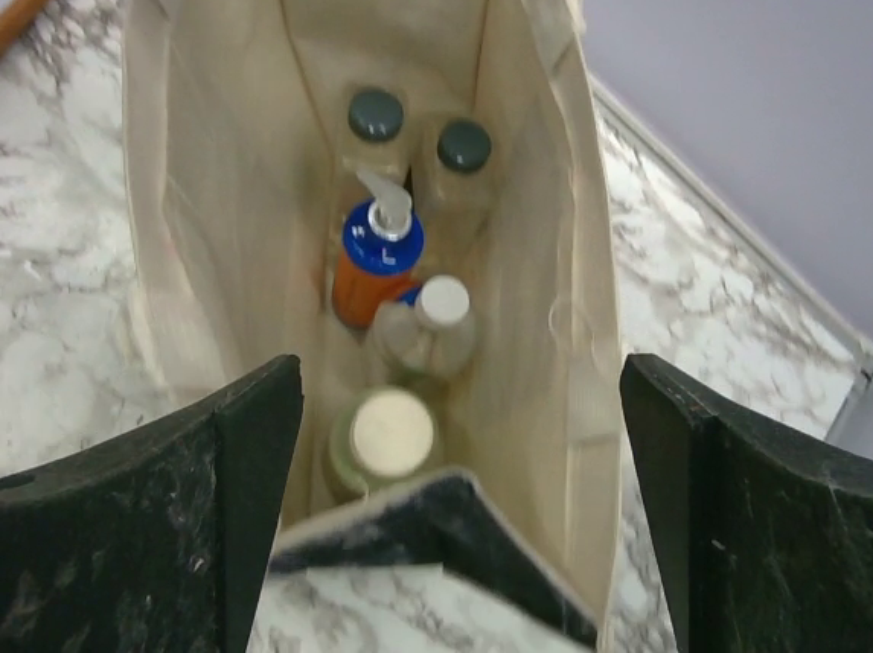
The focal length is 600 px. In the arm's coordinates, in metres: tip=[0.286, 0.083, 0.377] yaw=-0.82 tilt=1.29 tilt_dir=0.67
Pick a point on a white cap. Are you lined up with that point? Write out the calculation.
White cap: pixel (390, 436)
Going straight down, the gripper lands at: (364, 464)
Offset right in the picture ≈ 0.014 m
Offset up in the picture ≈ 0.016 m
Picture right, in the arm's axes = (cos(yaw), sin(yaw)) = (cos(-0.82), sin(-0.82)) = (0.682, -0.731)
Picture up, in the arm's axes = (-sin(yaw), cos(yaw)) = (0.731, 0.682)
Move = offset right * picture right + offset up * picture up = 0.014 * (0.682, -0.731) + 0.016 * (0.731, 0.682) = (0.021, 0.001) m
Goal = tip + move = (0.286, 0.083) + (0.021, 0.001) = (0.307, 0.084) m
Length of the move = sqrt(0.021^2 + 0.001^2) = 0.021 m
Lined up (within 0.02 m)? 0.021 >= 0.02, so no
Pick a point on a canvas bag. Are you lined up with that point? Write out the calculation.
Canvas bag: pixel (255, 22)
Going straight down, the gripper lands at: (364, 464)
Offset right in the picture ≈ -0.087 m
Offset up in the picture ≈ 0.233 m
Picture right, in the arm's axes = (cos(yaw), sin(yaw)) = (cos(-0.82), sin(-0.82)) = (0.682, -0.731)
Picture up, in the arm's axes = (-sin(yaw), cos(yaw)) = (0.731, 0.682)
Move = offset right * picture right + offset up * picture up = -0.087 * (0.682, -0.731) + 0.233 * (0.731, 0.682) = (0.111, 0.223) m
Goal = tip + move = (0.286, 0.083) + (0.111, 0.223) = (0.397, 0.306) m
Length of the move = sqrt(0.111^2 + 0.223^2) = 0.249 m
Lined up (within 0.02 m)? 0.249 >= 0.02, so no
